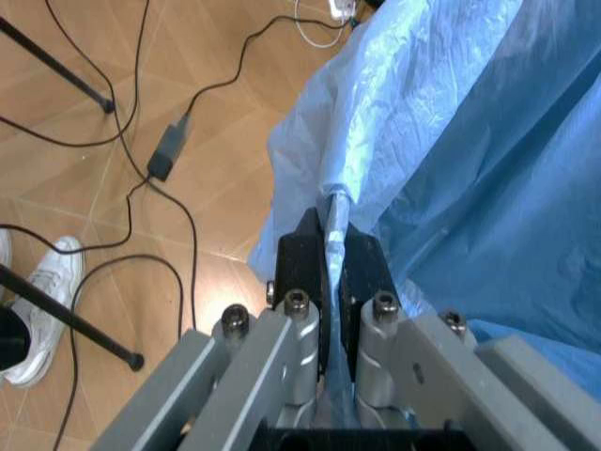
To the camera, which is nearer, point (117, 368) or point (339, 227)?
point (339, 227)

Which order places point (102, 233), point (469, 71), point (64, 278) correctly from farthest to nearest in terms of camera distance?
point (102, 233)
point (64, 278)
point (469, 71)

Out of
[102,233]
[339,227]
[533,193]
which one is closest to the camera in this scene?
[339,227]

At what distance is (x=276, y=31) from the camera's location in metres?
1.103

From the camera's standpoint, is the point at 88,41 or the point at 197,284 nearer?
the point at 197,284

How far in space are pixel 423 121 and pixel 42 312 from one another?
34.81 inches

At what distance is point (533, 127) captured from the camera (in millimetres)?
186

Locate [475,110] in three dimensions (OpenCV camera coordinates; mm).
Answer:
(108, -52, 187)

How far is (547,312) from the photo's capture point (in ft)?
0.692

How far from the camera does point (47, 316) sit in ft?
2.338

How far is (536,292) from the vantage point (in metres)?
0.212

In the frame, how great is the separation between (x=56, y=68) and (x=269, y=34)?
64.7 cm

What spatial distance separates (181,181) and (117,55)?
0.409 m

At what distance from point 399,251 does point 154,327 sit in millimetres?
722

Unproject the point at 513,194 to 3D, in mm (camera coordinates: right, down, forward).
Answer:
(142, -15, 203)

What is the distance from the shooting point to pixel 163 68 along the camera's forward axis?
0.998 metres

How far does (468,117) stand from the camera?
19.2 cm

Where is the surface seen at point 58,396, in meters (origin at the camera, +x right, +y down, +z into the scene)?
(-0.576, 0.309, 0.718)

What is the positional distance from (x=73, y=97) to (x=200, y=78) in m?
0.381

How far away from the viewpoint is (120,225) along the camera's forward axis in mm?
844

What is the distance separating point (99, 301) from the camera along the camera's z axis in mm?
783

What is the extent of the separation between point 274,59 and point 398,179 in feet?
3.344

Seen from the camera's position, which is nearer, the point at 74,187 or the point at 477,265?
the point at 477,265
